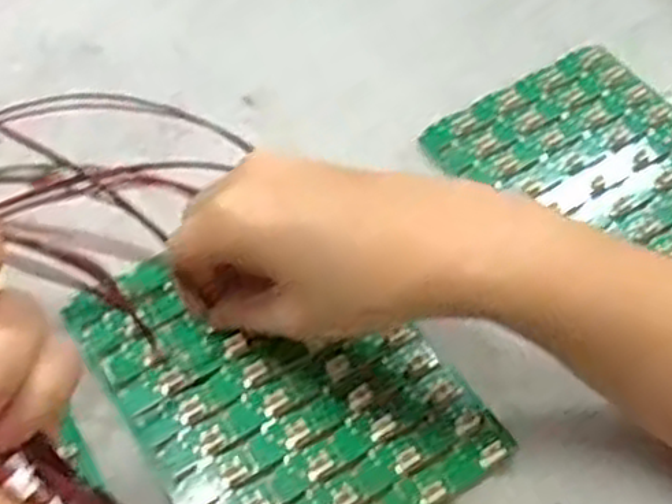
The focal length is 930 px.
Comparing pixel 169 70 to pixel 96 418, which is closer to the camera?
pixel 96 418

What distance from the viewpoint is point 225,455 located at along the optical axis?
373 millimetres

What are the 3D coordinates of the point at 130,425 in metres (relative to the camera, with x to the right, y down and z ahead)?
(-0.084, 0.071, 0.382)

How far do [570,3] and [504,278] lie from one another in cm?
28.3

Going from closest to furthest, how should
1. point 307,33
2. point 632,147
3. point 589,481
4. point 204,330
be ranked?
point 589,481
point 204,330
point 632,147
point 307,33

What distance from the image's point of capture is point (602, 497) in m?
0.361

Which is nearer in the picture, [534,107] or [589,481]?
[589,481]

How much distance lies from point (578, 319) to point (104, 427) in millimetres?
195

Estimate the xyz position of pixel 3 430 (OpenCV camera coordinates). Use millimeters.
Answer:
(-92, 50, 261)

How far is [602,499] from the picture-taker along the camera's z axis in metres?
0.361

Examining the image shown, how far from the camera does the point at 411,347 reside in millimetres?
396

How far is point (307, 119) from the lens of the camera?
0.490 m

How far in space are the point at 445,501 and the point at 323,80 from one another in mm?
247

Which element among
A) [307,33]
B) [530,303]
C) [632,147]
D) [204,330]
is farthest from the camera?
[307,33]

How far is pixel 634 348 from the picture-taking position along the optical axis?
12.75 inches

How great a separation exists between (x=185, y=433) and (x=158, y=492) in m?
0.026

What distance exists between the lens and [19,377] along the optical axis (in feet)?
0.863

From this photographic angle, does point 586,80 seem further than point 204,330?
Yes

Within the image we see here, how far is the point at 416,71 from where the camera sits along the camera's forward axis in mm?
514

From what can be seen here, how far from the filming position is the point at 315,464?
14.53 inches

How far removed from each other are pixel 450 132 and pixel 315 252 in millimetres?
169

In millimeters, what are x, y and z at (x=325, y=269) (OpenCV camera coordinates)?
(-4, 6, 328)

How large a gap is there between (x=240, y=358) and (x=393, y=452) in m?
0.078
